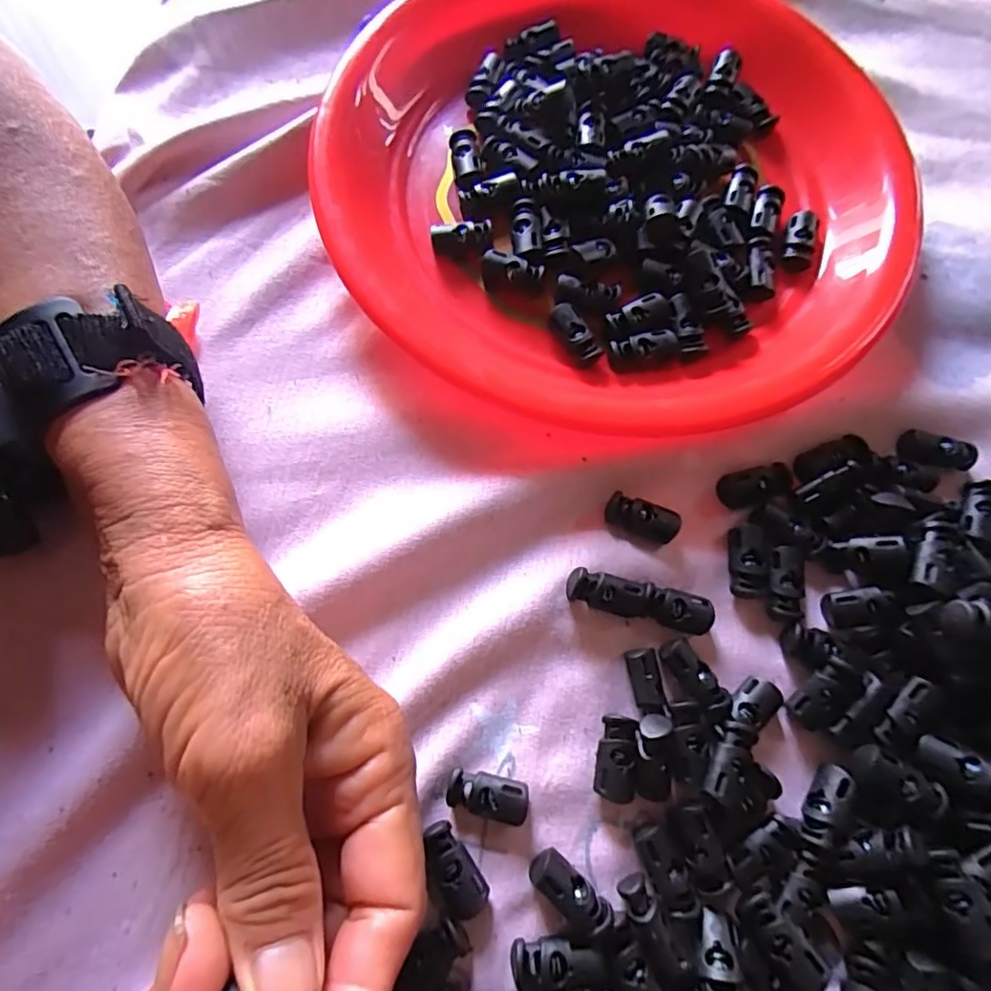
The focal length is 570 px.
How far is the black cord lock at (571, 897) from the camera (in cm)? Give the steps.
Opposite edges: (537, 854), (601, 931)
Physical span ≈ 3.2 cm
Span in pixels = √((601 - 537)² + (931 - 854)²) = 100 px
Depth = focal length × physical span / span in pixels = 570 × 3.2 / 100 = 18.2 cm
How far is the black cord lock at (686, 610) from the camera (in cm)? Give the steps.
Opposite edges: (650, 603), (714, 621)
Physical span ≈ 2.5 cm
Span in pixels = √((714 - 650)² + (621 - 603)²) = 66 px
Depth = focal length × physical span / span in pixels = 570 × 2.5 / 66 = 21.6 cm
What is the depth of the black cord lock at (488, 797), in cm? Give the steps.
Opposite edges: (447, 787), (529, 807)
Physical span ≈ 2.9 cm
Span in pixels = √((529 - 447)² + (807 - 787)²) = 84 px
Depth = focal length × physical span / span in pixels = 570 × 2.9 / 84 = 19.7 cm
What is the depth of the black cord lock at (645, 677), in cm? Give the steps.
Opposite edges: (638, 649), (653, 713)
Physical span ≈ 2.4 cm
Span in pixels = √((653 - 638)² + (713 - 649)²) = 66 px
Depth = focal length × physical span / span in pixels = 570 × 2.4 / 66 = 20.7 cm
